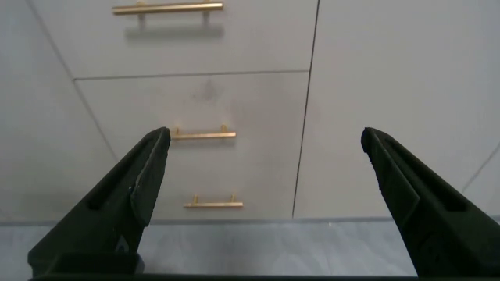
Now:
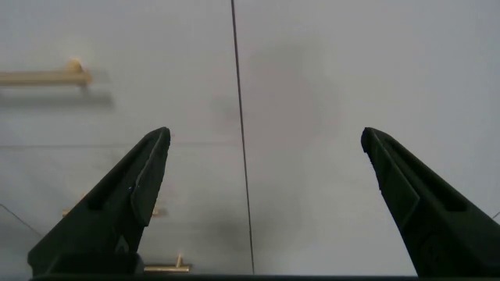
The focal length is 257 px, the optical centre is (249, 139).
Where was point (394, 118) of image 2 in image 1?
[426, 42]
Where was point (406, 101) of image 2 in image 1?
[437, 26]
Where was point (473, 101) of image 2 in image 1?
[485, 26]
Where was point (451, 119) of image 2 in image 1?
[467, 42]
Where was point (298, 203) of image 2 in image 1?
[343, 127]
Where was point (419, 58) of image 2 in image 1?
out of view
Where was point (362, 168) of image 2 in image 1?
[397, 90]
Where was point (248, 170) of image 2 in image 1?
[311, 91]
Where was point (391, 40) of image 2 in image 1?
out of view
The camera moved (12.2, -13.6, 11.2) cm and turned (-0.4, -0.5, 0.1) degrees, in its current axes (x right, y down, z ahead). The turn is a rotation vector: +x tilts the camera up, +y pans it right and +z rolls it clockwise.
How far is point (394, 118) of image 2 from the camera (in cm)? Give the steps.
Same point in image 1: (426, 42)
Lens distortion: small
Without the rotation = (426, 42) rotated by (0.4, 0.5, -0.1) degrees = (430, 39)
Disparity in y = 39 − 118 = -79 px
Pixels from centre = 39 − 139 = -100 px
Depth = (focal length × move down − pixels from centre × move ahead) ÷ disparity = (257 × (-13.6) − (-100) × 11.2) ÷ (-79) = (-3495.2 − (-1120)) ÷ (-79) = -2375.2 ÷ (-79) = 30.1 cm
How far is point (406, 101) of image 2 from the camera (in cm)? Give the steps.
Same point in image 1: (437, 26)
Lens distortion: small
Without the rotation = (437, 26) rotated by (0.4, 0.5, -0.1) degrees = (441, 23)
Disparity in y = 23 − 101 = -78 px
Pixels from centre = 23 − 139 = -116 px
Depth = (focal length × move down − pixels from centre × move ahead) ÷ disparity = (257 × (-13.6) − (-116) × 11.2) ÷ (-78) = (-3495.2 − (-1299.2)) ÷ (-78) = -2196 ÷ (-78) = 28.2 cm
